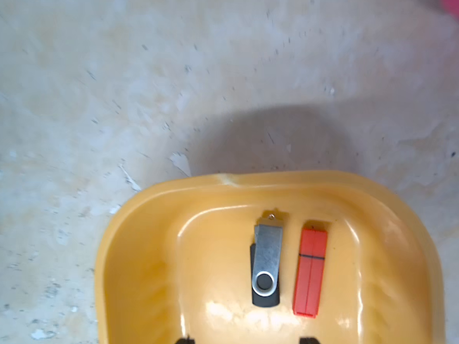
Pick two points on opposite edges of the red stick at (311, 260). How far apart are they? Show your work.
True span ≈ 5.5 cm
Edges: (305, 316), (315, 229)
Span in pixels = √((315 − 305)² + (316 − 229)²) = 88 px
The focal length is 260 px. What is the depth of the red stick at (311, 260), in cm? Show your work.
Depth = focal length × true span ÷ span in pixels = 260 × 5.5 ÷ 88 = 16.2 cm
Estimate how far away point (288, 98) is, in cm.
17.6
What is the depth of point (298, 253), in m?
0.18
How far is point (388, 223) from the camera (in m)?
0.12
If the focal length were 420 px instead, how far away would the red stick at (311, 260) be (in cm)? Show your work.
Depth = focal length × true span ÷ span in pixels = 420 × 5.5 ÷ 88 = 26.2 cm
